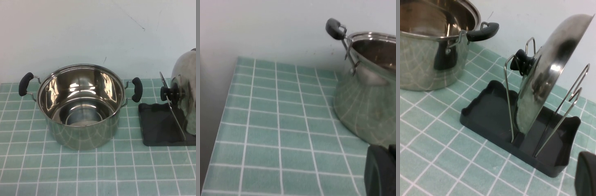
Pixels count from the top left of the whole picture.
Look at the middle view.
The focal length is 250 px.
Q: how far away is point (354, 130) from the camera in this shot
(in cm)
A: about 41.5 cm
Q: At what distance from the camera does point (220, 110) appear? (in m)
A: about 0.640 m
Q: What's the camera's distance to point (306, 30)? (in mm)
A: about 566 mm
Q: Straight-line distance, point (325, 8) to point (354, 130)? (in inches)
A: about 11.1 in
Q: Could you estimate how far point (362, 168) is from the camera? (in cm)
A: about 35.7 cm
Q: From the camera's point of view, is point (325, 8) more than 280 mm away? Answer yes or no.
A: yes
